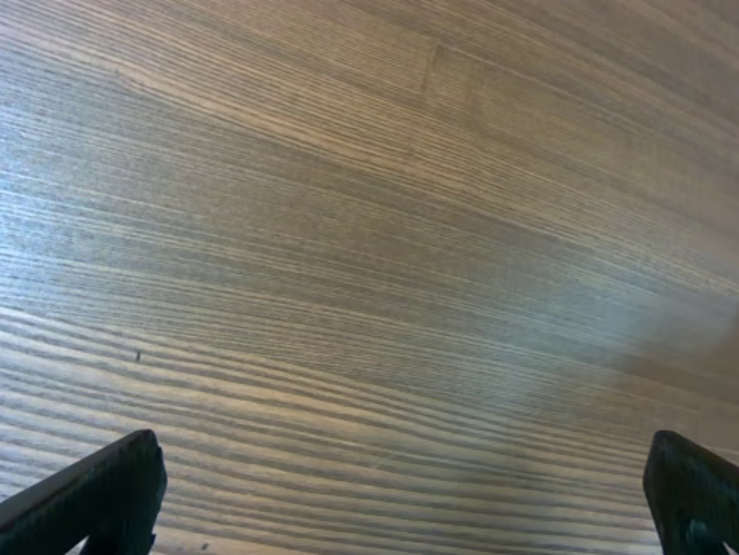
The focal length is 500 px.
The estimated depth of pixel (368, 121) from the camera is 303 millimeters.
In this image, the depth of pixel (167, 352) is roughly 258 millimeters.
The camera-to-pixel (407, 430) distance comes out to 289 millimeters.
